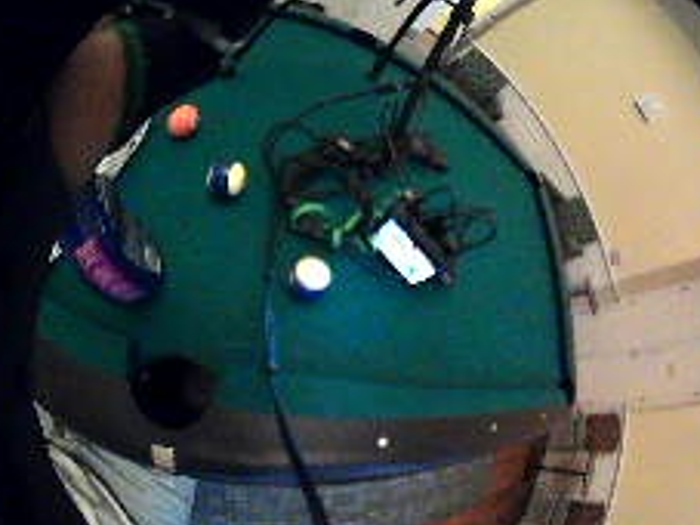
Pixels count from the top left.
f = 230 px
From the lens, the spot at pixel (177, 470) is about 16 centimetres away.
The offset in depth of the spot at pixel (359, 165) relative to the spot at pixel (168, 174) is 16 centimetres.
Measured from the camera, the spot at pixel (322, 189) sits behind the spot at pixel (217, 362) by 17 centimetres.
Measured from the camera, the spot at pixel (359, 193) is 46 centimetres away.
The camera's distance to the spot at pixel (408, 171) comes out to 57 centimetres.
Going straight from the spot at pixel (359, 165) to the spot at pixel (408, 171) covers 15 centimetres.
